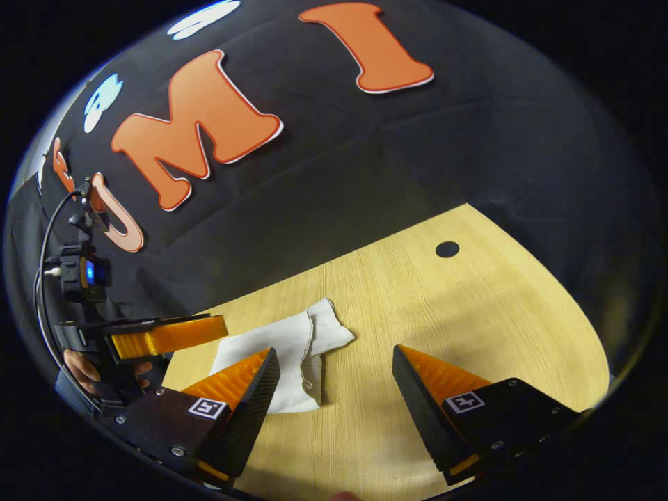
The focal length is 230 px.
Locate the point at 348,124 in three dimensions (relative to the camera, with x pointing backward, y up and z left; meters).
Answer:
(-0.351, 0.265, -0.028)

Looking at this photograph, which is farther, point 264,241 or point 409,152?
point 264,241

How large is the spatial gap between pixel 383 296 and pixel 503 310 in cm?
22.1

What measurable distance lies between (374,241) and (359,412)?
43.7cm

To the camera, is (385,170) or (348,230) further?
(348,230)

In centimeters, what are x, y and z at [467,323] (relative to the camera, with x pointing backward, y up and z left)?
(-26.7, -12.0, -19.6)

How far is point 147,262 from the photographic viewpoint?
53.8 cm

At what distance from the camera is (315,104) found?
0.317 meters

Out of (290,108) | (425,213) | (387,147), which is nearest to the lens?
(290,108)

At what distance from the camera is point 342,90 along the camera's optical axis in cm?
30.0

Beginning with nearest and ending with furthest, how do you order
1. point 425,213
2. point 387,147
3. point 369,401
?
point 369,401, point 387,147, point 425,213

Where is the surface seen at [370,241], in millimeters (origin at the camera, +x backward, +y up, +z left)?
(-556, 25, -93)

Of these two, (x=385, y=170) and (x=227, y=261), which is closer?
(x=385, y=170)

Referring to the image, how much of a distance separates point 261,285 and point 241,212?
278mm

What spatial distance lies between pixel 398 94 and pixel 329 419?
63.6 centimetres

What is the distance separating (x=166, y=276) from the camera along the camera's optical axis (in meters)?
0.585

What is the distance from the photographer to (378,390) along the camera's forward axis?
0.829 ft

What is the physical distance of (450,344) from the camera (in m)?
0.257

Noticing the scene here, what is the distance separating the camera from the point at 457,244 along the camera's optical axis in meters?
0.399

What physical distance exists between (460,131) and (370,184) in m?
0.254

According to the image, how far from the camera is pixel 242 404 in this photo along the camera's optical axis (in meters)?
0.069

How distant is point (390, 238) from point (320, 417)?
0.457m

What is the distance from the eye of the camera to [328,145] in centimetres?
37.6
